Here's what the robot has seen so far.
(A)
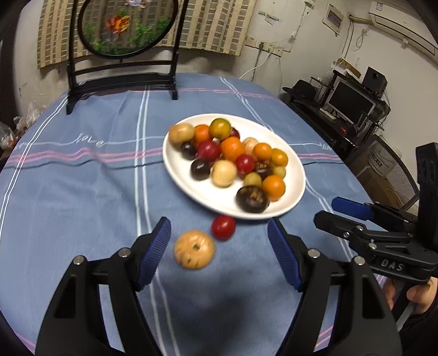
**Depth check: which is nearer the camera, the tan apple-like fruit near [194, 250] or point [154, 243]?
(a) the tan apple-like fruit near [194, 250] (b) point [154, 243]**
(b) point [154, 243]

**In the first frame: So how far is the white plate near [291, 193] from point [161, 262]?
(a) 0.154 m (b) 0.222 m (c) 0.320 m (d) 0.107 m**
(b) 0.222 m

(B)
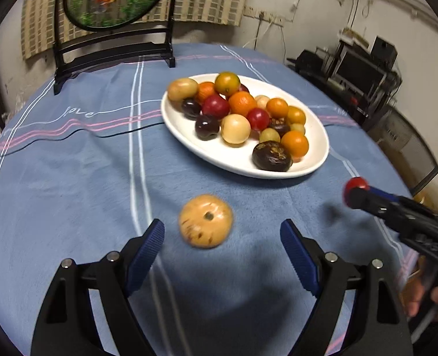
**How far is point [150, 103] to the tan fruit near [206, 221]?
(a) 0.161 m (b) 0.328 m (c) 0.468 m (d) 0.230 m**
(d) 0.230 m

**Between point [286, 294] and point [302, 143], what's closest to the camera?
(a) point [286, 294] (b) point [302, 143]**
(a) point [286, 294]

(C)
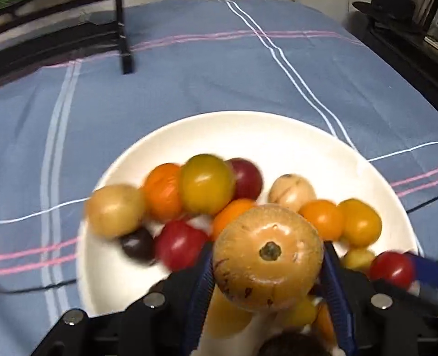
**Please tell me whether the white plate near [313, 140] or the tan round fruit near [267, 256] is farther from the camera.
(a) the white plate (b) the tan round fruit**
(a) the white plate

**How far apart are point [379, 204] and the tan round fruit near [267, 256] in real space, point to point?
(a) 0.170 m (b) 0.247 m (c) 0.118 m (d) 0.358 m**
(a) 0.170 m

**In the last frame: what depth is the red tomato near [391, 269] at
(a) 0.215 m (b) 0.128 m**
(b) 0.128 m

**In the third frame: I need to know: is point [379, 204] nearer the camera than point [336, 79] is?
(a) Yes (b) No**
(a) Yes

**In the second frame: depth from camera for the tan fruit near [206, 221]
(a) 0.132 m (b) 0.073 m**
(a) 0.132 m

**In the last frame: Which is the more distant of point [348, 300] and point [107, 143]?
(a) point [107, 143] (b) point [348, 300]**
(a) point [107, 143]

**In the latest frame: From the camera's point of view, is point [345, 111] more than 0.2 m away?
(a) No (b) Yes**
(b) Yes

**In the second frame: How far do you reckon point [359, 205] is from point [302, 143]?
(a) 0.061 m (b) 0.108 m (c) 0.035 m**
(b) 0.108 m

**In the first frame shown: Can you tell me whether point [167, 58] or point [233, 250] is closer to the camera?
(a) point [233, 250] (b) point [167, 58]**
(a) point [233, 250]

